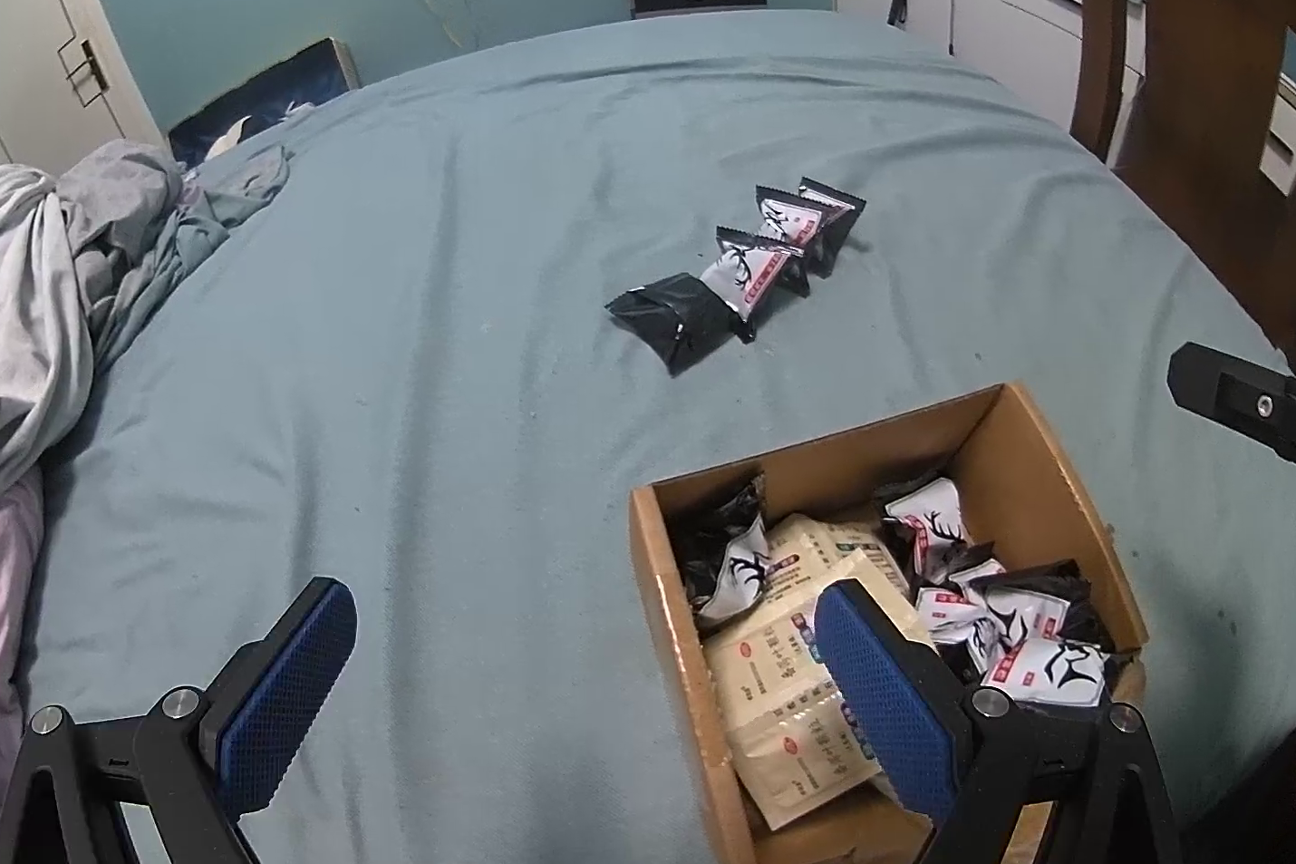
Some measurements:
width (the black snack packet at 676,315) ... 5.4 cm
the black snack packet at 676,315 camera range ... 30.2 cm
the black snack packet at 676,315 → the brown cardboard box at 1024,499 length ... 20.3 cm
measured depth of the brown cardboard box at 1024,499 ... 18.4 cm
